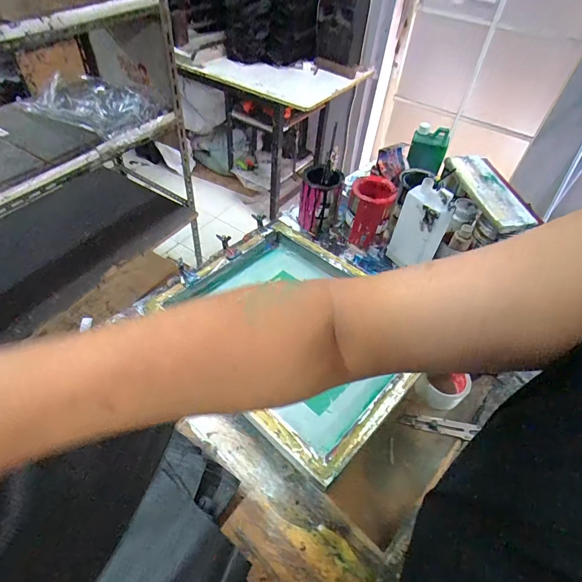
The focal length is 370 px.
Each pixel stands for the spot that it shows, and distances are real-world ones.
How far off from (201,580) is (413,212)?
747 mm

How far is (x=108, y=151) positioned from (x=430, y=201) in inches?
38.68

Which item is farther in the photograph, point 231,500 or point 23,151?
point 23,151

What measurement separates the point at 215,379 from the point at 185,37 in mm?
2212

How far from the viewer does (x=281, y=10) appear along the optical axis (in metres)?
2.057

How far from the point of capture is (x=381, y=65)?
2.106m

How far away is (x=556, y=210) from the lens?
1934 mm

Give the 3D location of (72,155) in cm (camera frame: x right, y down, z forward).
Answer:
(-65.6, -40.7, 110.7)

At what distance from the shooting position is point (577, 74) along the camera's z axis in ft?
5.416

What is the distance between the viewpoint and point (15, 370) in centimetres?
15.4

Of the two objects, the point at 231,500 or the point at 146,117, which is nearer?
the point at 231,500

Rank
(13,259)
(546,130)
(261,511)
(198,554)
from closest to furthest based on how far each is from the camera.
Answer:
(198,554), (261,511), (13,259), (546,130)

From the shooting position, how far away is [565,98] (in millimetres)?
1765

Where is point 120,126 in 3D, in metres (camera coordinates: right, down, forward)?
(-0.548, -0.530, 1.183)

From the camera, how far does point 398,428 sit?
2.218ft

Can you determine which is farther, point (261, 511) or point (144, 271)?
point (144, 271)

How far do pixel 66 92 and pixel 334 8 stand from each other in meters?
1.287

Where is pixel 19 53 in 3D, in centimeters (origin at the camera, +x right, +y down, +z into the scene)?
(-136.4, -119.1, 184.7)

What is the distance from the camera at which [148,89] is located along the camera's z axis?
1.413m

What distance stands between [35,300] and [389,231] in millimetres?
1105

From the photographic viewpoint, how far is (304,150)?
7.640 feet

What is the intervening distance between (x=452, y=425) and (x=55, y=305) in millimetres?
1220

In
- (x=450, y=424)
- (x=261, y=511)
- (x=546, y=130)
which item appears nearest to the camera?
(x=261, y=511)
